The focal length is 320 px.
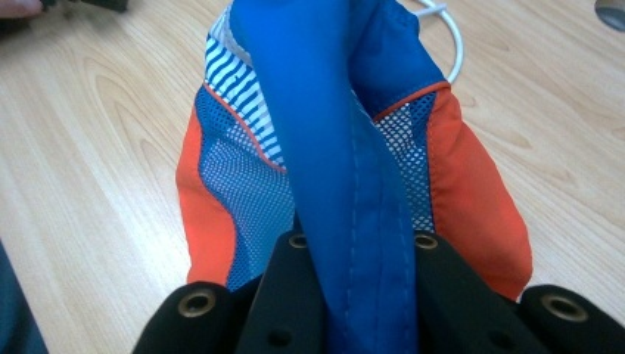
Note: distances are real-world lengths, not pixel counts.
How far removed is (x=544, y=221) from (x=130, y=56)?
37.3 centimetres

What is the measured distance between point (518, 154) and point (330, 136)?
0.23 m

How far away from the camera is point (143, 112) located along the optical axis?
27.8 cm

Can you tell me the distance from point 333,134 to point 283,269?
0.03 meters

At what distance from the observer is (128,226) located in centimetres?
24.2

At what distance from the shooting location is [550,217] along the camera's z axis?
0.22m

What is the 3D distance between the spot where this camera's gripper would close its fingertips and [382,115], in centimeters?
3.4

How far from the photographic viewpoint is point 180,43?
303 mm

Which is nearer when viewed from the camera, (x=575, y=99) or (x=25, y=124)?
(x=575, y=99)

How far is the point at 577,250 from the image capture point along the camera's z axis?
0.700ft

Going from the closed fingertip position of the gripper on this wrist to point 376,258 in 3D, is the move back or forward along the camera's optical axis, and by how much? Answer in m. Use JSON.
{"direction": "back", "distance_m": 0.046}

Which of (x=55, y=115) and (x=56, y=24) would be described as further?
(x=56, y=24)

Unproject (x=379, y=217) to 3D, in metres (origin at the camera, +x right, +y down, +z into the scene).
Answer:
(0.014, 0.009, 0.069)

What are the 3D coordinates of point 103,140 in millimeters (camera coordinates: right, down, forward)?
(-177, -30, 271)

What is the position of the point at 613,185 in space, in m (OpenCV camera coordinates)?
(0.215, 0.006, 0.227)

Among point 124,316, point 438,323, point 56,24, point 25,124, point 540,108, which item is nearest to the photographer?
point 438,323

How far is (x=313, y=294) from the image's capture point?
0.06m

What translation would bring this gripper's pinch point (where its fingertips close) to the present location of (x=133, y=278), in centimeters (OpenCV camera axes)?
(-13.6, 6.6, 11.5)

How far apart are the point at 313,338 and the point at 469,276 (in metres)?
0.04

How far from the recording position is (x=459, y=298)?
0.192 feet

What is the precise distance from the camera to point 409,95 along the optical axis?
0.12m

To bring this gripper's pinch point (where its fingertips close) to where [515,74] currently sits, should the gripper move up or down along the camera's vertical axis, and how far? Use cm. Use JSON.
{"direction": "up", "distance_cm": 9.2}

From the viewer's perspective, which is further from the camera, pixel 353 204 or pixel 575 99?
pixel 575 99

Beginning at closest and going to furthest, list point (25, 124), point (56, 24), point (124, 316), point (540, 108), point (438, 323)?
point (438, 323) < point (124, 316) < point (540, 108) < point (25, 124) < point (56, 24)

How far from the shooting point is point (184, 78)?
0.944 feet

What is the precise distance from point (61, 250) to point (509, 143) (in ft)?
1.14

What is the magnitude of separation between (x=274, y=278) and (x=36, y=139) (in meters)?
0.32
